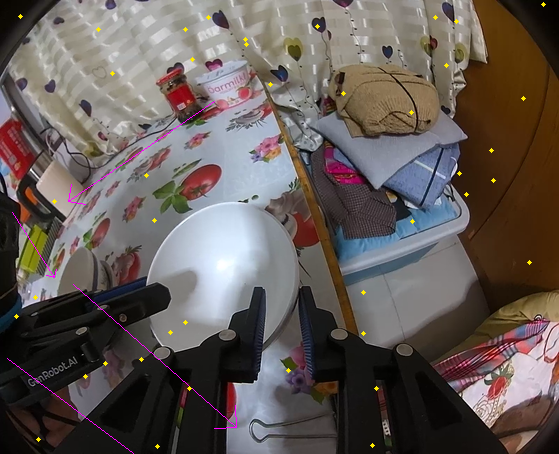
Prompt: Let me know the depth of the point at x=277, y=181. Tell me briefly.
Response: Looks like 23.1 cm.

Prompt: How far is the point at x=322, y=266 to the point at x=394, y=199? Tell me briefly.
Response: Best guess: 46.2 cm.

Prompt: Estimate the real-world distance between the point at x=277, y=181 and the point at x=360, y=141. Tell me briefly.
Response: Roughly 33.3 cm.

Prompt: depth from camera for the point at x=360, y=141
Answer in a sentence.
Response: The camera is 44.5 cm from the point at x=360, y=141.

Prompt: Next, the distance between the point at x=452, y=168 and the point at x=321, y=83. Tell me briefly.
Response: 42.6 cm

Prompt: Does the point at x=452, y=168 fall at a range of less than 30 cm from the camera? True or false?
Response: False

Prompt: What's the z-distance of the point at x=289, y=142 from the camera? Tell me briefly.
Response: Roughly 25.9 cm from the viewpoint.

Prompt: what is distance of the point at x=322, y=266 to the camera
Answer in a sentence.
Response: The depth is 16.5 cm.

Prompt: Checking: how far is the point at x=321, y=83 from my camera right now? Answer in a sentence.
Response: I'd estimate 48.5 cm.

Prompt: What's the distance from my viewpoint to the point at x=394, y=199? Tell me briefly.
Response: 51.2 cm, roughly.

